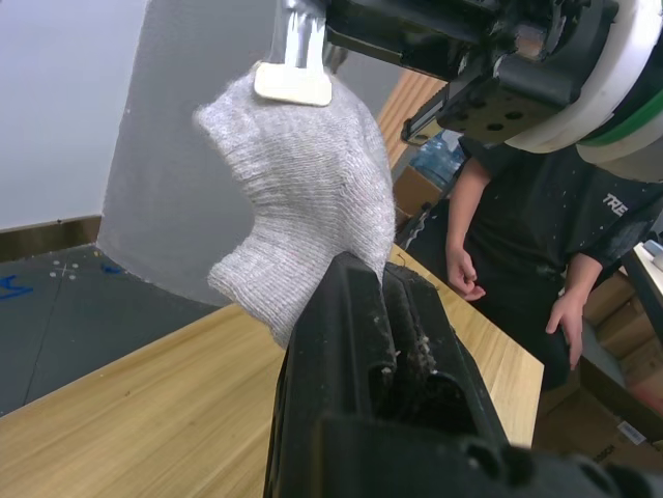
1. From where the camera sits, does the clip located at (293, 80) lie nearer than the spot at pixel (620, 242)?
yes
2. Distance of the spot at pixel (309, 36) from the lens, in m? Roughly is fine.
Approximately 0.11 meters.
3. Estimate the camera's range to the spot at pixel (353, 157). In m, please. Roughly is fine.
Depth: 0.10 meters.
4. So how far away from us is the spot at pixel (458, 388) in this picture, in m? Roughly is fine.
Somewhere near 0.06 meters.
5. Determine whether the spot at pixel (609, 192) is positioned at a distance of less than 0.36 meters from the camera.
no
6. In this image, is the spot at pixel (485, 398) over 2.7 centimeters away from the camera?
yes
